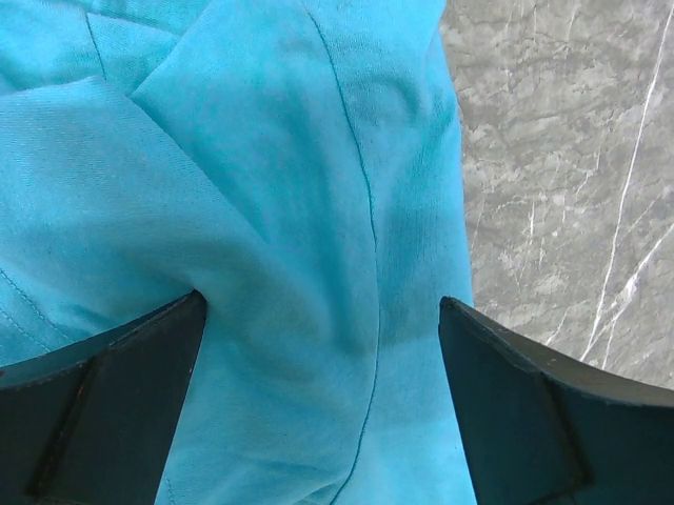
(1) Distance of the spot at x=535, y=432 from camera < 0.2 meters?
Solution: Yes.
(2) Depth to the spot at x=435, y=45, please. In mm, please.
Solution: 162 millimeters.
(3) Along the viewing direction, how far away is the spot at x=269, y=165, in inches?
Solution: 5.7 inches.
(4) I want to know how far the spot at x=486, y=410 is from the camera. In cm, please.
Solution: 10.1 centimeters.
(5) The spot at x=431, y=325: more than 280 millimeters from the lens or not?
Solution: No.
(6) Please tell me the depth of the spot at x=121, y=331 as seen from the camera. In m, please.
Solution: 0.103 meters.
